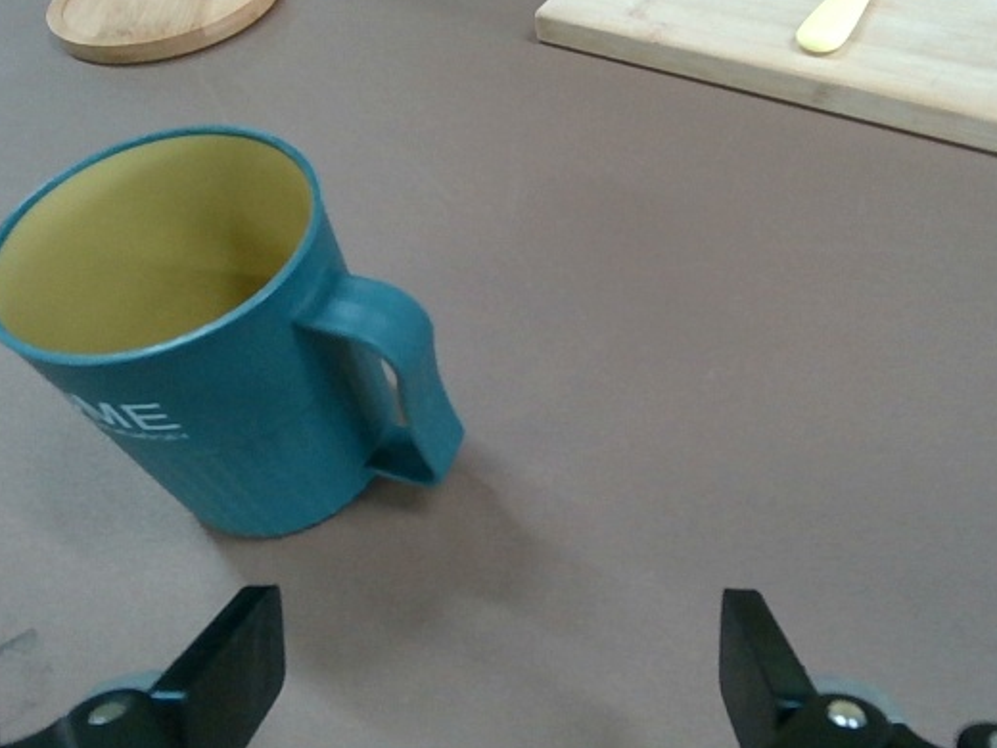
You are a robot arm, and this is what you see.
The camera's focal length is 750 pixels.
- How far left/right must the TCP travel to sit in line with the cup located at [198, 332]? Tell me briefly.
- Laterally, the cup located at [198, 332] lies away from the gripper tips by 6.4cm left.
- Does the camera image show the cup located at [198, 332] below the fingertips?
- No.
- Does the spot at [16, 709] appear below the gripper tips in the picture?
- Yes.
